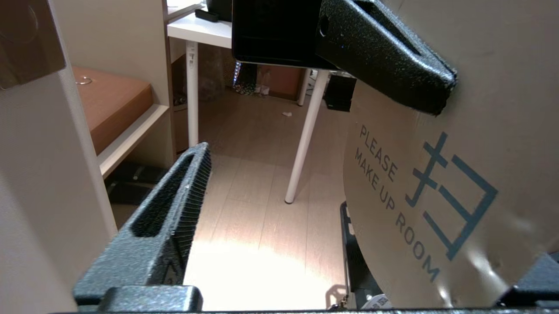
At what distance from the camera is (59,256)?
1.199ft

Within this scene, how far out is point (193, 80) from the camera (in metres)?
1.053

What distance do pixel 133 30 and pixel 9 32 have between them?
0.818 metres

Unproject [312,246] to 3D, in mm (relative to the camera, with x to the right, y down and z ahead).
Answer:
(134, 369, 1265)

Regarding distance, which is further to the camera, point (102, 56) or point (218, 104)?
point (218, 104)

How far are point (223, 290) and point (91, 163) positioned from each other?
79.4 centimetres

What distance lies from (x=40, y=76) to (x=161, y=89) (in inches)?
33.35

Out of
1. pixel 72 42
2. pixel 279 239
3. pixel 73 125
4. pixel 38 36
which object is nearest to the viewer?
pixel 38 36

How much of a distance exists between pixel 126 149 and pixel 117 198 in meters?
0.358

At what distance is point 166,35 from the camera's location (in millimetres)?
937

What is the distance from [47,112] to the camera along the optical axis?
30.0 cm

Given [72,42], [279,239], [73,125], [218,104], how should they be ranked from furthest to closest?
[218,104], [279,239], [72,42], [73,125]

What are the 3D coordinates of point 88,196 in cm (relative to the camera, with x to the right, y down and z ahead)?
(-27.2, 4.7, 39.6)

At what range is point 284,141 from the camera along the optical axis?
185.1cm

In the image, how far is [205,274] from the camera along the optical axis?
1.059m

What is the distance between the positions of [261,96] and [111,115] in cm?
151.5

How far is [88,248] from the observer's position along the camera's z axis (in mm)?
423

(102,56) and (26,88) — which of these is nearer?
(26,88)

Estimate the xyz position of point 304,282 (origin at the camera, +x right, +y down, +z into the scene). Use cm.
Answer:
(8.6, 47.1, 112.3)

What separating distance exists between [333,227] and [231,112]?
106.9cm

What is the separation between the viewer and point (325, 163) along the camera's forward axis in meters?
1.765

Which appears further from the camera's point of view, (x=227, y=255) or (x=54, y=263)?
(x=227, y=255)

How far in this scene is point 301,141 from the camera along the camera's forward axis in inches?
47.43
